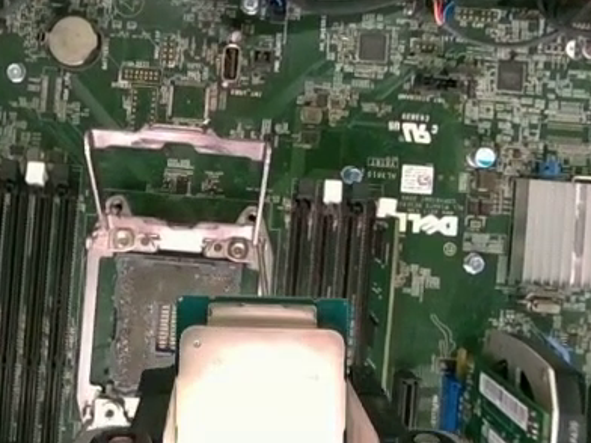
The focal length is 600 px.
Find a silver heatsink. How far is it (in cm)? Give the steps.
Location: (575, 234)
Opposite edges: (572, 181), (572, 288)
Apparent span = 288 − 181 = 107 px
Actual span ≈ 4.3 cm
Distance from the camera = focal length × actual span ÷ apparent span = 600 × 4.3 ÷ 107 = 24.1 cm
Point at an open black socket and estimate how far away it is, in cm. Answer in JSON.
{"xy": [151, 320], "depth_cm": 24.3}
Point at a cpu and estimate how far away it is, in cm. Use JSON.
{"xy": [258, 401], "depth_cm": 14.8}
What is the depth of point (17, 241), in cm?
24.2
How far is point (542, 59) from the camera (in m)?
0.25
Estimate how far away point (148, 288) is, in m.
0.24
